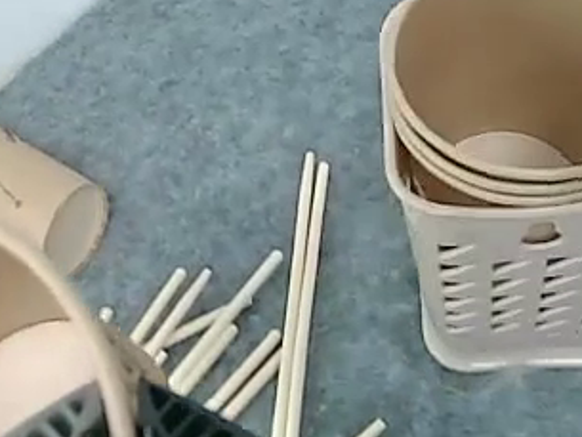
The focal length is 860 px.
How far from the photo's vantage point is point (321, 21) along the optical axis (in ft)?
1.636

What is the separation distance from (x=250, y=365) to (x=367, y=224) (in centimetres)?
9.0

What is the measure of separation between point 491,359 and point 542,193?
0.434 feet

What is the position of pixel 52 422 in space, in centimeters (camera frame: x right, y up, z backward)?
(-3.1, -2.7, -11.0)

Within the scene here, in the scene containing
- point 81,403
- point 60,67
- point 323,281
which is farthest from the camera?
point 60,67

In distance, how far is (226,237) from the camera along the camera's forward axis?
432 mm

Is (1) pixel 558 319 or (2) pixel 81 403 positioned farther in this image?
(1) pixel 558 319

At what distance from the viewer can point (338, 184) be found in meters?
0.435

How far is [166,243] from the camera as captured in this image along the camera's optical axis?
437 millimetres

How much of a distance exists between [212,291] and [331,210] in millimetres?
71

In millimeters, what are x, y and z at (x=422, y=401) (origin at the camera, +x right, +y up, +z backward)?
(55, -77, -366)

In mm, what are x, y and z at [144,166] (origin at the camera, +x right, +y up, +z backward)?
(-81, 28, -468)

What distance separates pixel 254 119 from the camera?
18.50 inches

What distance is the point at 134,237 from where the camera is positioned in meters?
0.444

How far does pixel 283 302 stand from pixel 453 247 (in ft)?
0.492

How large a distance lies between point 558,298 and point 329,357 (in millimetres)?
115

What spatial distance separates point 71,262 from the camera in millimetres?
434

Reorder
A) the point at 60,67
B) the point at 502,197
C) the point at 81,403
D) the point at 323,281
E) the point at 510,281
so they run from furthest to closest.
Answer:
the point at 60,67
the point at 323,281
the point at 510,281
the point at 502,197
the point at 81,403

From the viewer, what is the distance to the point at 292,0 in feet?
1.681

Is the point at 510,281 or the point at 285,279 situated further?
the point at 285,279

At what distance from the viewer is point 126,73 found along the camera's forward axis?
51.1 cm

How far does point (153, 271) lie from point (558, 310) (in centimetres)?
20.0
